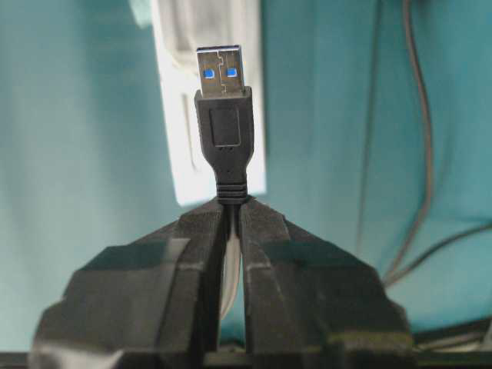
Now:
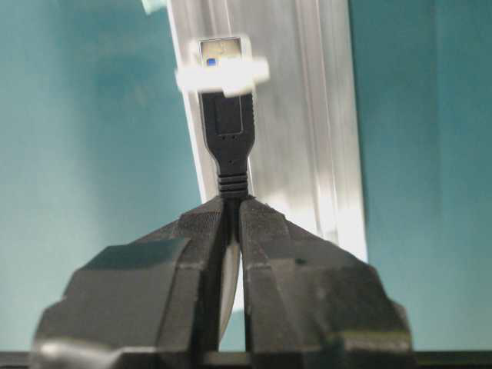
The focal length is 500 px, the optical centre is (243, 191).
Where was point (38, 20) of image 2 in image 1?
[62, 14]
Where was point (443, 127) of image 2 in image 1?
[311, 90]
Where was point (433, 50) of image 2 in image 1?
[306, 44]
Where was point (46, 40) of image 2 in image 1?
[67, 26]
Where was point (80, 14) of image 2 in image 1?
[89, 11]
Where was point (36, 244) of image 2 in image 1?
[55, 155]
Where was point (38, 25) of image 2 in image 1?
[62, 17]
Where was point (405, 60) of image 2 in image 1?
[289, 49]
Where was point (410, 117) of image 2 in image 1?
[291, 84]
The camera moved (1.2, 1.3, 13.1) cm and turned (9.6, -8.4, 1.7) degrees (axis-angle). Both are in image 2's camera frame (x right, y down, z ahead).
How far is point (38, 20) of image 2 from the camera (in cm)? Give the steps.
Match in image 1: (62, 14)
Lens distortion: small
Without the rotation = (62, 14) rotated by (-9.6, 8.4, -1.7) degrees = (144, 113)
Disparity in x = 144 - 38 = 106 px
Pixels from centre = 144 - 243 = -99 px
Depth = (focal length * move right - pixels from centre * move ahead) / disparity = (500 * 1.2 - (-99) * 13.1) / 106 = (600 - (-1296.9)) / 106 = 1896.9 / 106 = 17.9 cm
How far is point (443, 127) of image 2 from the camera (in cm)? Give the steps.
Match in image 1: (311, 90)
Lens distortion: small
Without the rotation = (311, 90) rotated by (-9.6, 8.4, -1.7) degrees = (384, 170)
Disparity in x = 384 - 443 = -59 px
Pixels from centre = 384 - 243 = 141 px
Depth = (focal length * move right - pixels from centre * move ahead) / disparity = (500 * 1.2 - 141 * 13.1) / (-59) = (600 - 1847.1) / (-59) = -1247.1 / (-59) = 21.1 cm
